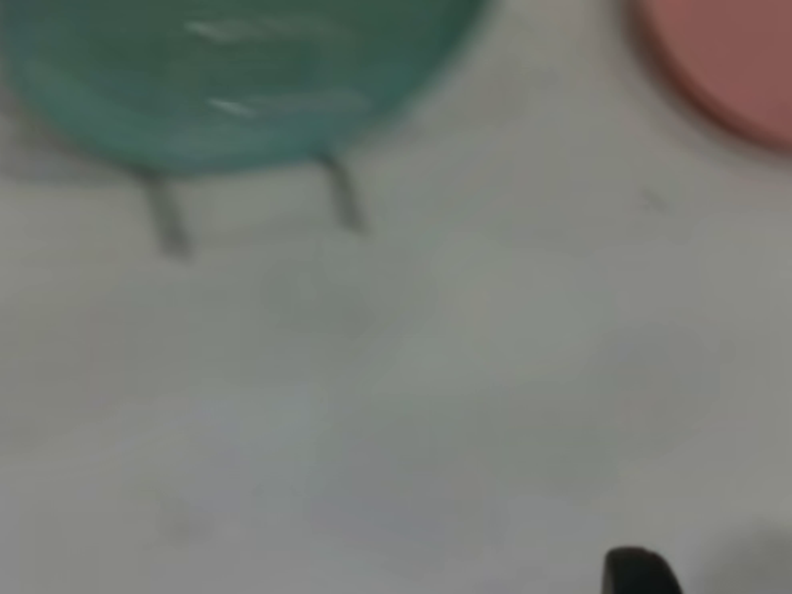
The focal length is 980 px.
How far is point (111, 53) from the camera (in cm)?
40.9
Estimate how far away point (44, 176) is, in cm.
44.7
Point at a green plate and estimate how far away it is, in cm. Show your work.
Position in the image: (173, 87)
Endpoints: (15, 86), (421, 86)
Size in pixels = 421 − 15 = 406 px
Actual size ≈ 17.3 cm
Distance from the camera = focal length × actual size / size in pixels = 980 × 17.3 / 406 = 41.8 cm
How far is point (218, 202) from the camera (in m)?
0.463
